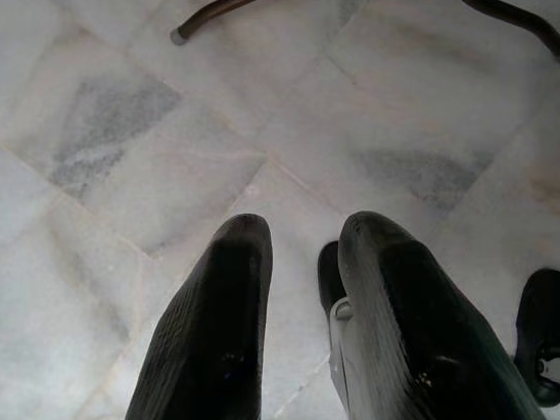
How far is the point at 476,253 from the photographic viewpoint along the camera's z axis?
24.68 inches

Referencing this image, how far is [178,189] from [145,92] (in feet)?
0.57

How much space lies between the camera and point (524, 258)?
62.3cm

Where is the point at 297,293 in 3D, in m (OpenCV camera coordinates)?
(0.027, 0.127, 0.637)

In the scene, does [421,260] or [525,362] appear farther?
[525,362]

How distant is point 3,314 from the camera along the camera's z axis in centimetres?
66.9

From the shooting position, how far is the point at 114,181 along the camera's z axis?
2.206ft

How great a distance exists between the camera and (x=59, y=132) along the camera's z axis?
0.69 metres

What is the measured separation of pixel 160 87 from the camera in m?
0.68

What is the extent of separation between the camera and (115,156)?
67.5 cm

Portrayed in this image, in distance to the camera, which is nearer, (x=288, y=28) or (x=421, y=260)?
(x=421, y=260)

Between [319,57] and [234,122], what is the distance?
171 millimetres

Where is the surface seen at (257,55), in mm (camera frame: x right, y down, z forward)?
(-37, -251, 671)

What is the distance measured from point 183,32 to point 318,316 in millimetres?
489

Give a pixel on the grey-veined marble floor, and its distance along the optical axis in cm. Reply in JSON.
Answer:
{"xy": [98, 128], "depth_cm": 68.1}

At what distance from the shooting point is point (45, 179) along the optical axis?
0.68 meters

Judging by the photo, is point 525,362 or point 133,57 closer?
point 525,362

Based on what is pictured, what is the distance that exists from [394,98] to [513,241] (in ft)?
0.92
